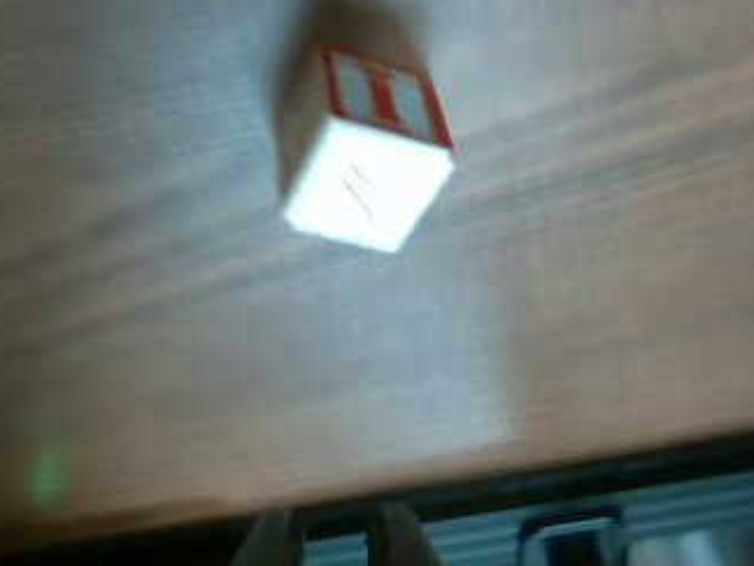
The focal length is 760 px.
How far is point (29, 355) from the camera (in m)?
0.248
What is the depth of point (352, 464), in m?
0.321
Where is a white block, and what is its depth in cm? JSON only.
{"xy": [364, 122], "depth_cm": 15.5}
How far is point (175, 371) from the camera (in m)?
0.261
